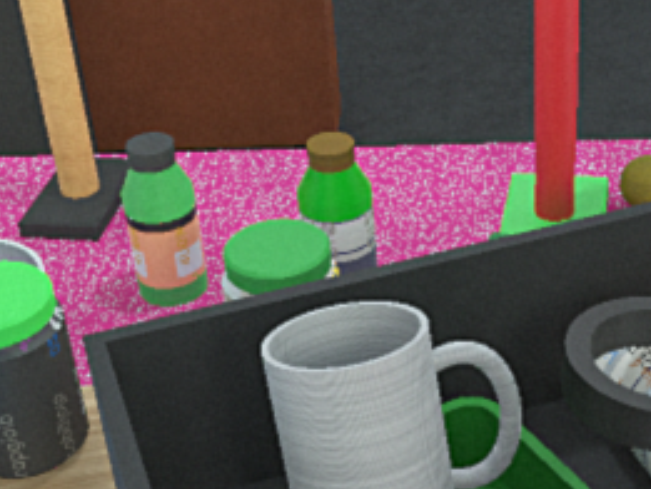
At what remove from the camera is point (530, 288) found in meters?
0.788

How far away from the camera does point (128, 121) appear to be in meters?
2.414

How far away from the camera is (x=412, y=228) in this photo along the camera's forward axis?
3.342 feet

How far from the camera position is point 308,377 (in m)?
0.609

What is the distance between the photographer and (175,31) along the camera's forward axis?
2319 mm

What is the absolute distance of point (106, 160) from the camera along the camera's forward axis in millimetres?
1104

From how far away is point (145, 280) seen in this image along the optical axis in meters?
0.955
